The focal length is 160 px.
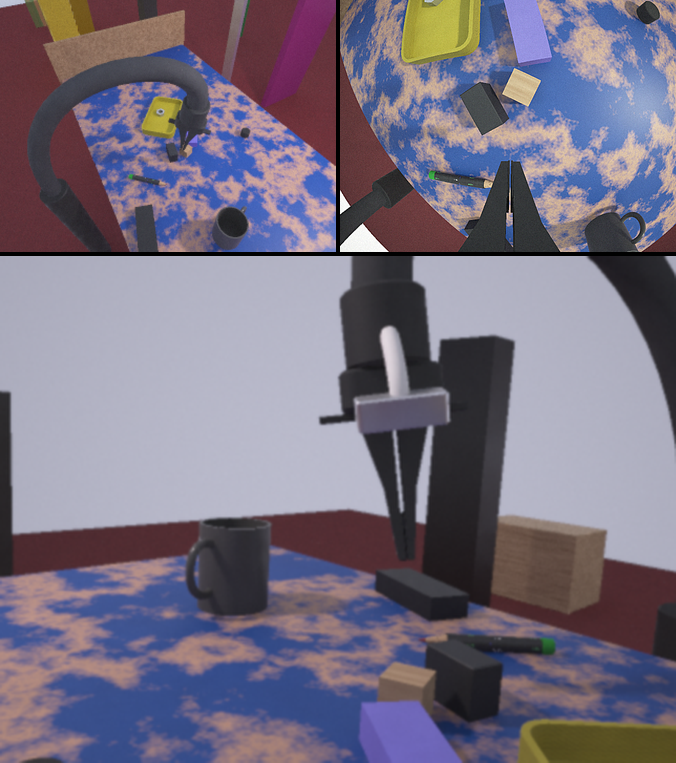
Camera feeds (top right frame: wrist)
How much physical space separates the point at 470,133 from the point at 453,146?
0.040m

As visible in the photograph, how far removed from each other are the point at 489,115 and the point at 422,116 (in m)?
0.146

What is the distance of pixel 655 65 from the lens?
160 millimetres

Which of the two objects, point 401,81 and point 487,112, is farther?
point 401,81

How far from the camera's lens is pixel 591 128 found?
20.2 centimetres

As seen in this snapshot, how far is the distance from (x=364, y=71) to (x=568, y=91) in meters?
0.458

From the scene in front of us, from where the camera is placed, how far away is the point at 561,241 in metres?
0.254

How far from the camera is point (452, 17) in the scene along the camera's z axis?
0.200 metres

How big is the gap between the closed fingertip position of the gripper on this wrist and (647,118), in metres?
0.234

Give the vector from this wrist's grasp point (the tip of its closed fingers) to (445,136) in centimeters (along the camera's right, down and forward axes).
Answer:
(-10.6, -1.5, 12.8)

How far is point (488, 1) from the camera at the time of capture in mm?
189

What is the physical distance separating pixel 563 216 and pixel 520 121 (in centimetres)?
19.1

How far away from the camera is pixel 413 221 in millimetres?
1388

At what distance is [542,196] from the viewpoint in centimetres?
23.8

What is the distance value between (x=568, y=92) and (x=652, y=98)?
15.2cm

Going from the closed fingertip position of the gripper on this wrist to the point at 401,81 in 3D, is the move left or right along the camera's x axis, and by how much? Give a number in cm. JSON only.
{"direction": "left", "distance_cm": 20.4}

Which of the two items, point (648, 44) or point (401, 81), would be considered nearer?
point (648, 44)

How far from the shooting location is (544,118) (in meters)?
0.212

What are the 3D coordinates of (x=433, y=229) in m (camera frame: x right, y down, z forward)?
(-0.818, 1.142, 1.329)

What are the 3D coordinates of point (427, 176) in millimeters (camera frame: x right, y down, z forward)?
(-162, 100, 273)

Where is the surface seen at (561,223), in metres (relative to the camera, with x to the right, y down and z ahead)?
(0.101, 0.183, 0.243)

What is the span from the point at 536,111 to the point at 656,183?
0.289 meters

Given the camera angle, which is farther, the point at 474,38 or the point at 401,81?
the point at 401,81

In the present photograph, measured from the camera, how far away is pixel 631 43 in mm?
163
